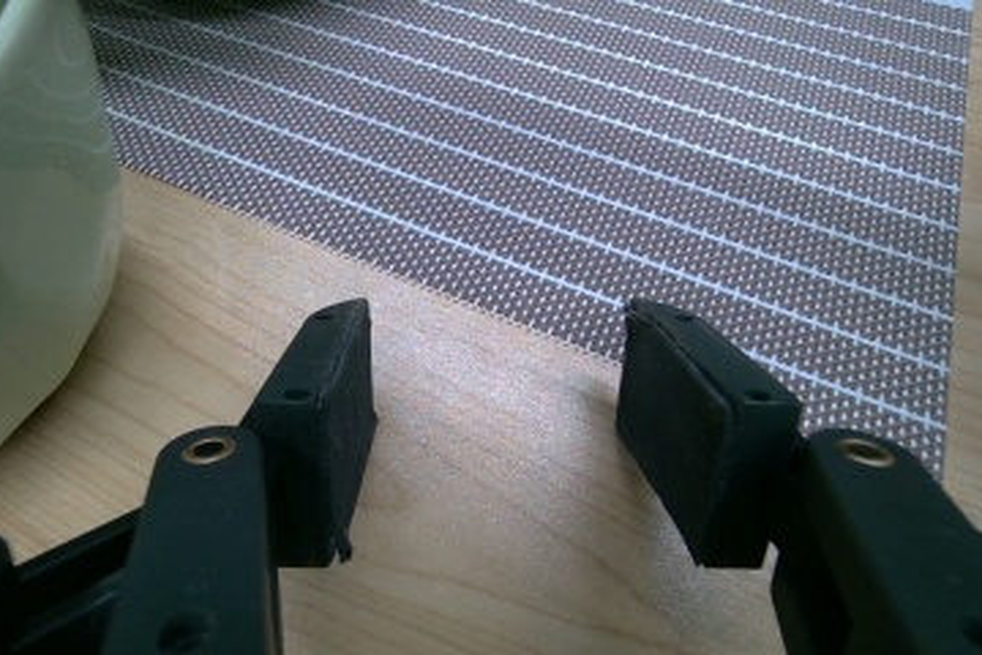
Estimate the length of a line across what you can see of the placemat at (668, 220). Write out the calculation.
Real span ~ 17.0 cm
Edges: (195, 192), (952, 237)
Apparent span = sqrt((952 - 195)**2 + (237 - 192)**2) = 758 px
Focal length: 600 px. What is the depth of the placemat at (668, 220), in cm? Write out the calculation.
Depth = focal length * real span / apparent span = 600 * 17.0 / 758 = 13.5 cm
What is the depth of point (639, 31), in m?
0.17
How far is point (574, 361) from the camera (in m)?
0.12
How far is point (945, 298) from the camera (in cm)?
12.1
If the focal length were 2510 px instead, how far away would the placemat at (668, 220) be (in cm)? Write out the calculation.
Depth = focal length * real span / apparent span = 2510 * 17.0 / 758 = 56.3 cm
